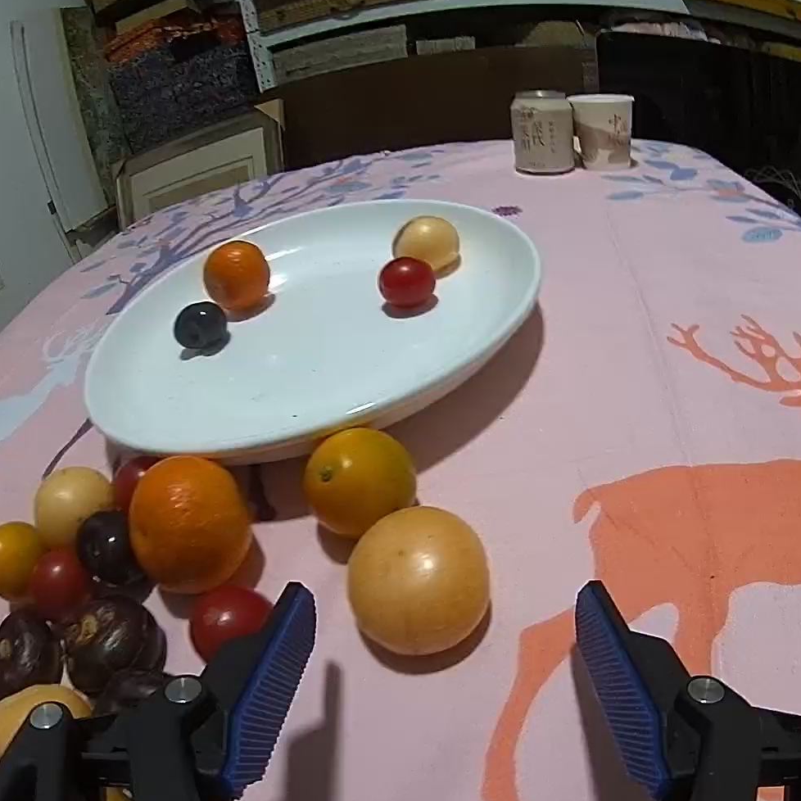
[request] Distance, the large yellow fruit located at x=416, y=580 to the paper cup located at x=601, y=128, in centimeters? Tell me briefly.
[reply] Somewhere around 50.5 centimeters.
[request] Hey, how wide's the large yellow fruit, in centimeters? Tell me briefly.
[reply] About 4.0 centimeters.
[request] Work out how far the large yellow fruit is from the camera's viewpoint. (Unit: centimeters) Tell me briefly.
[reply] 13.1 centimeters, roughly.
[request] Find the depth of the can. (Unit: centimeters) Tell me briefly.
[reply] About 42.8 centimeters.
